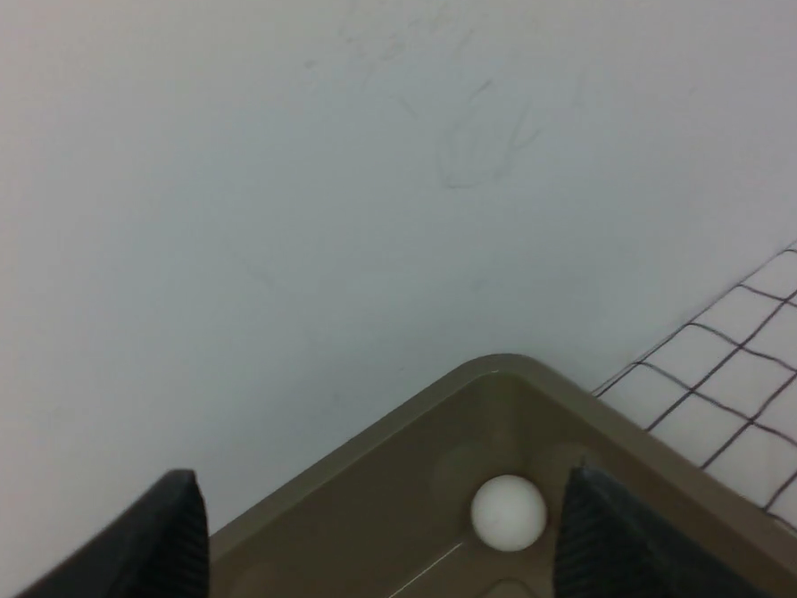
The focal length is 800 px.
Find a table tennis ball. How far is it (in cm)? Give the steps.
Location: (509, 508)
Edges: (509, 475), (509, 551)
Apparent size = 551 - 475 = 76 px
Actual size: about 4.1 cm
Distance = focal length * actual size / apparent size = 800 * 4.1 / 76 = 43.2 cm
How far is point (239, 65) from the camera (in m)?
0.297
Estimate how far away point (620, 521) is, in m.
0.097
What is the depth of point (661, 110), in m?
0.431
